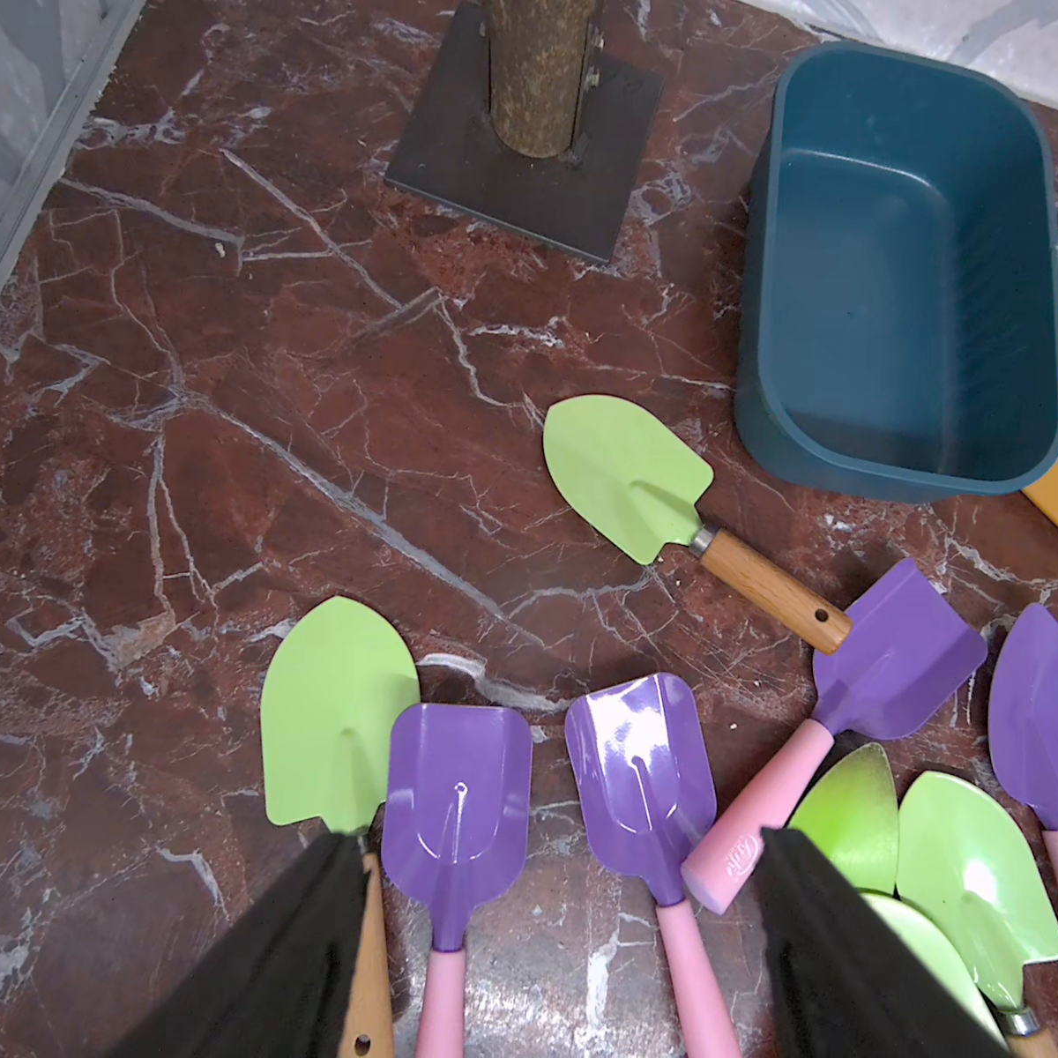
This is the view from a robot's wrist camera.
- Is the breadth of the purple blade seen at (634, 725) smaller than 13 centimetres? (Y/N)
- Y
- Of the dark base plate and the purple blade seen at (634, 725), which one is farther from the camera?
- the dark base plate
